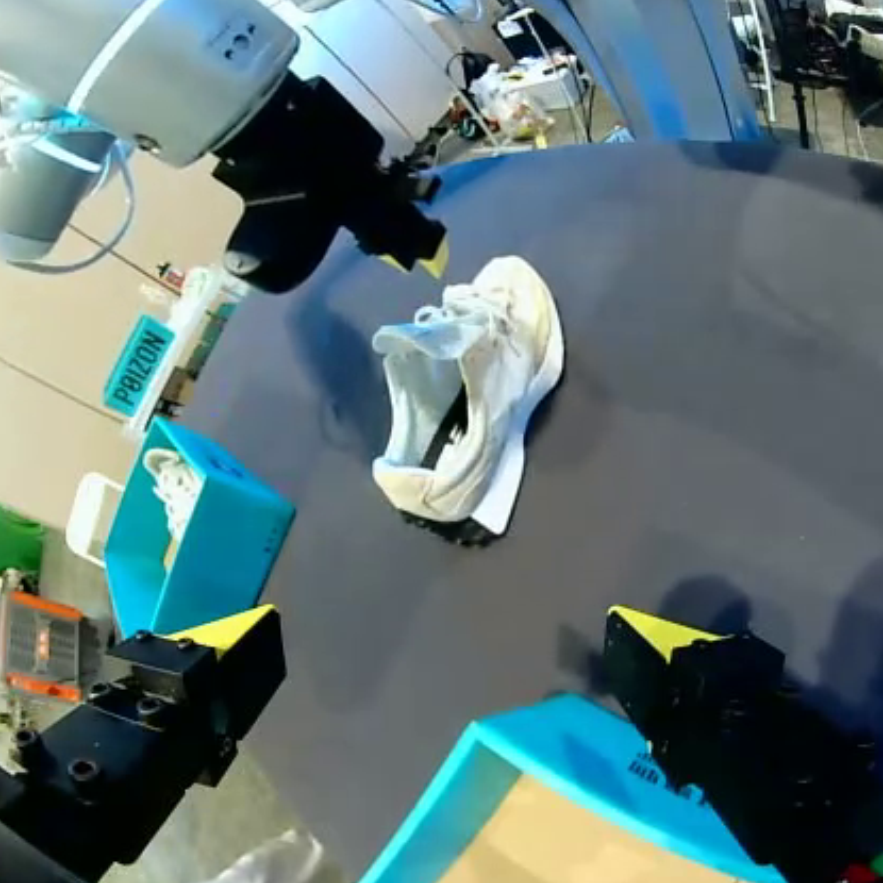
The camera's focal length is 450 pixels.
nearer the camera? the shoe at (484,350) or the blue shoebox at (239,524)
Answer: The shoe.
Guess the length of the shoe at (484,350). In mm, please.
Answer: 206 mm.
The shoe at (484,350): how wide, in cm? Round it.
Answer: 15 cm.
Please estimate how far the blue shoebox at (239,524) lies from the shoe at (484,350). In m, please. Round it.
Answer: 0.37 m.
